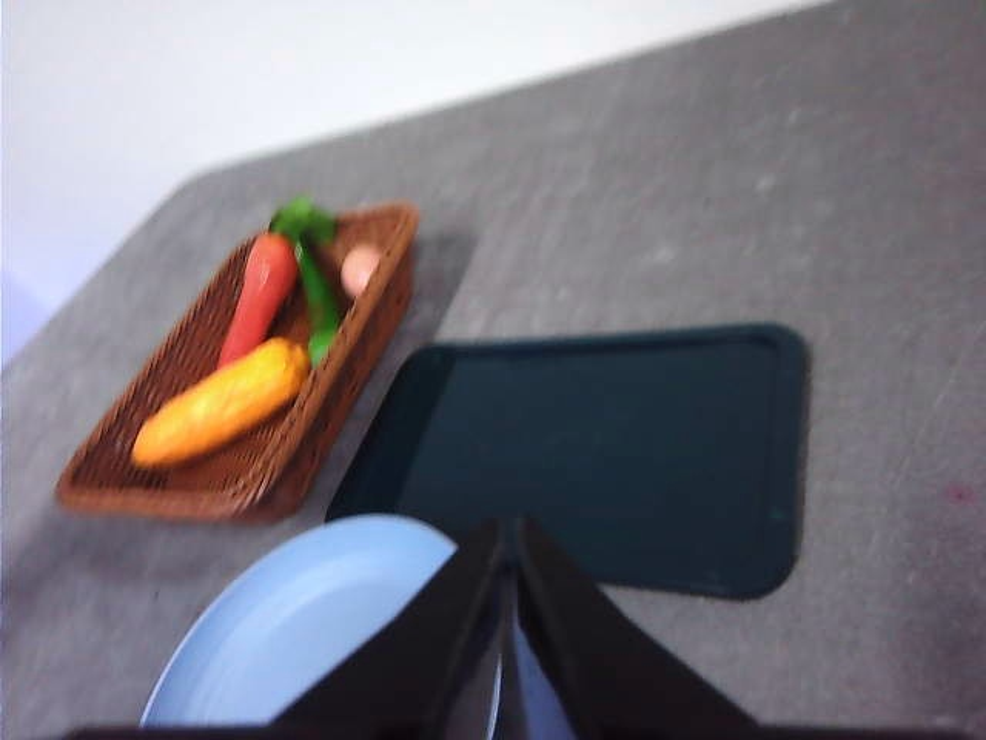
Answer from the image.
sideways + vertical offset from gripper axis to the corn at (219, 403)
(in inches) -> left by 7.8 inches; down by 4.9 inches
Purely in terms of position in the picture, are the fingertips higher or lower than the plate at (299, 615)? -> higher
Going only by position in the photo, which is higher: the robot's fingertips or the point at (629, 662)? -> the robot's fingertips
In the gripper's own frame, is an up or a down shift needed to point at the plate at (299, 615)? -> down
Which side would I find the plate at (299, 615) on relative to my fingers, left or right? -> left
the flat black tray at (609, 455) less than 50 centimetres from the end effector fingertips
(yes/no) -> yes
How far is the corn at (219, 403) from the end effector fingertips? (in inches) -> 16.1 inches
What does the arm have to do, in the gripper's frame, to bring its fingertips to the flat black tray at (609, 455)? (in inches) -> right by 2.2 inches; down by 4.3 inches; forward by 9.0 inches
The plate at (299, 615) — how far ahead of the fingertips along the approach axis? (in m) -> 0.211 metres
